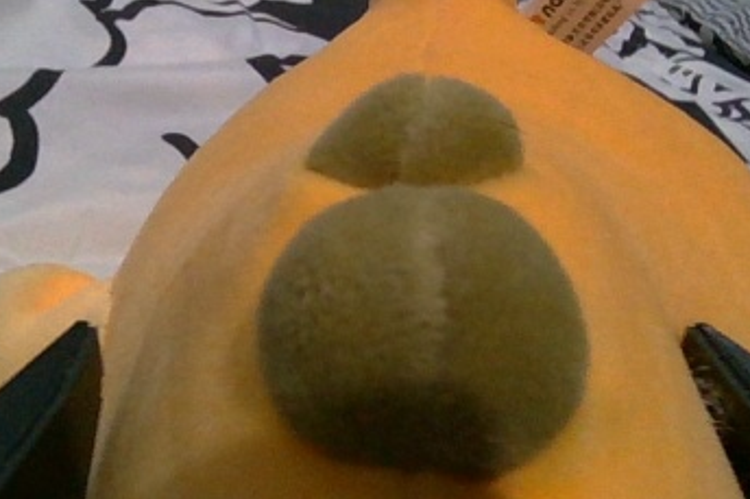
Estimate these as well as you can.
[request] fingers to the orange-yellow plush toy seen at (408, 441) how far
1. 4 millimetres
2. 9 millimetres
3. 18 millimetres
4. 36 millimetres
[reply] 4
